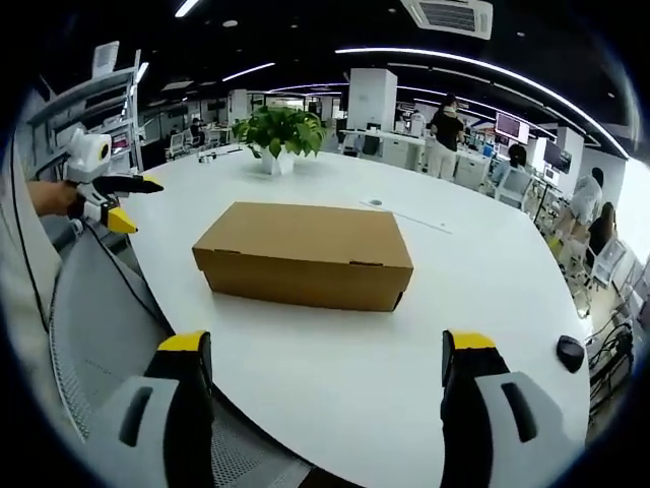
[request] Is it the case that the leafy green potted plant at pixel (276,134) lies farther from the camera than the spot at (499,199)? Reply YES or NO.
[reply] NO
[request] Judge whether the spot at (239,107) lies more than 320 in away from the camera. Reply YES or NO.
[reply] NO
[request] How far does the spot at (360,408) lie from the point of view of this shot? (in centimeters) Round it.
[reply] 18 cm
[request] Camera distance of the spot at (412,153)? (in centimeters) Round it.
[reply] 293 cm
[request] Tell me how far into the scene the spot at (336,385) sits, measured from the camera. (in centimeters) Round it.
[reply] 20 cm
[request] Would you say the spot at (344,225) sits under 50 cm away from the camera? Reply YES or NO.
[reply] YES
